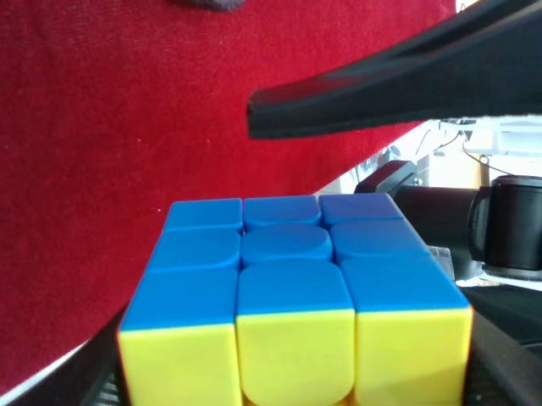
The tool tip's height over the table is 0.243 m.
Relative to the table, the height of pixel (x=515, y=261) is 0.197 m.
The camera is 0.311 m above the table.
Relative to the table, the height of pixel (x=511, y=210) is 0.188 m.
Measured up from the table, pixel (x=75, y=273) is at 0.000 m.
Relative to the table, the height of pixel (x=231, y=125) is 0.000 m.
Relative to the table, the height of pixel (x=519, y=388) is 0.297 m.
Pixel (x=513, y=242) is 0.193 m above the table.
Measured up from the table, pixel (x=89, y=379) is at 0.252 m.
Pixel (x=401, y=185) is 0.057 m above the table.
